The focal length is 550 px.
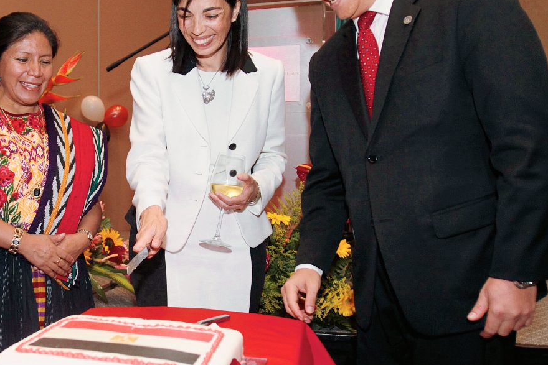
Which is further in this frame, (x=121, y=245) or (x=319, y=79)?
(x=121, y=245)

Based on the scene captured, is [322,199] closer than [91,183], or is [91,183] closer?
[322,199]

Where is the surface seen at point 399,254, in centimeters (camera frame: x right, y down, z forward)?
(26, 15, 117)

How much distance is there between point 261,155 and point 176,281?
497mm

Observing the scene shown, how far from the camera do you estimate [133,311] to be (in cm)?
125

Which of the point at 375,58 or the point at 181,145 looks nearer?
the point at 375,58

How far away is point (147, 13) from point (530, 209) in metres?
4.86

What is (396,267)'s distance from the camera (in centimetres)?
117

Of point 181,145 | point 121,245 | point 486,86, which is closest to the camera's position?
point 486,86

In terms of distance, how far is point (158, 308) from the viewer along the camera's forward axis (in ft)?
4.26

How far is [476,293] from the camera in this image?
3.68ft

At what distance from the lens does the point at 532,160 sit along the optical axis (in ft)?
3.21

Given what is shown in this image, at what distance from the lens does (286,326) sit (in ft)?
3.96

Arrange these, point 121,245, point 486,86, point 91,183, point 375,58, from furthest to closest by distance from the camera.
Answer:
point 121,245
point 91,183
point 375,58
point 486,86

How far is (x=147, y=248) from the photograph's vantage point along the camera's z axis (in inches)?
46.8

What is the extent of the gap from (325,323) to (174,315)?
99 centimetres

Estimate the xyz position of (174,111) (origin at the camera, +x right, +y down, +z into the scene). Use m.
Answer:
(-0.31, -0.22, 1.67)

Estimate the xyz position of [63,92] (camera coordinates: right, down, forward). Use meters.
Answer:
(-1.68, -0.72, 4.28)

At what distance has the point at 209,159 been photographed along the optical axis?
1.66m

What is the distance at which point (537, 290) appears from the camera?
1.08m

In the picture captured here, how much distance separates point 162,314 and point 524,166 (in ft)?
2.62

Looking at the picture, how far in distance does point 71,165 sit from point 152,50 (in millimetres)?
3678

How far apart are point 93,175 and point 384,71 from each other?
1.23m
